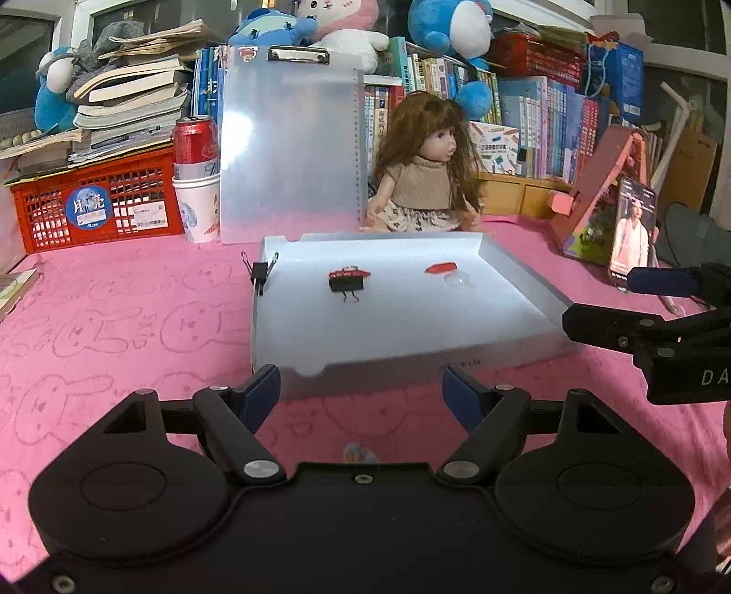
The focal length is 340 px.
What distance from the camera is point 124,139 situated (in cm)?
38.7

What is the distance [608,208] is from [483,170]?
0.250 metres

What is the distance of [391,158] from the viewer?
494 millimetres

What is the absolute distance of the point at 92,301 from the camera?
30.6 cm

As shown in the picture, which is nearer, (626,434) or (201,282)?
(626,434)

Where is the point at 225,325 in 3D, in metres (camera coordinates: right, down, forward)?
(-0.127, 0.035, 0.297)

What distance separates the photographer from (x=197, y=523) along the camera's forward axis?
4.1 centimetres

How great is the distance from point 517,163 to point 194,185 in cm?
58.6

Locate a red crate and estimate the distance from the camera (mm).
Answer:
[92,206], 432 mm

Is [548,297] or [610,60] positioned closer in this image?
[548,297]

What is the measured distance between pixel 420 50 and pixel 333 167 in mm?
314

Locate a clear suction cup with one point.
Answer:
(458, 280)

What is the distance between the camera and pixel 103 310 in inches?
11.57

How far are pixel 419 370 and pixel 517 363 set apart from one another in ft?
0.312

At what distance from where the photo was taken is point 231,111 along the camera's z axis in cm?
43.2

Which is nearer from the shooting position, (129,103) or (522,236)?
(129,103)

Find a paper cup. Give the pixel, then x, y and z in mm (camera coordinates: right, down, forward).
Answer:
(198,183), at (-228, -144, 417)

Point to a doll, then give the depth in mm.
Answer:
(430, 183), 507 mm

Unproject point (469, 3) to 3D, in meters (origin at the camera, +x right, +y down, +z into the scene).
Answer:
(0.210, -0.561, 0.473)

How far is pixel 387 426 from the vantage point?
8.44 inches

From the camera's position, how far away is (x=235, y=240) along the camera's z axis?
45.4 cm

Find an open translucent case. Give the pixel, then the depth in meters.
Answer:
(293, 338), 0.282 meters
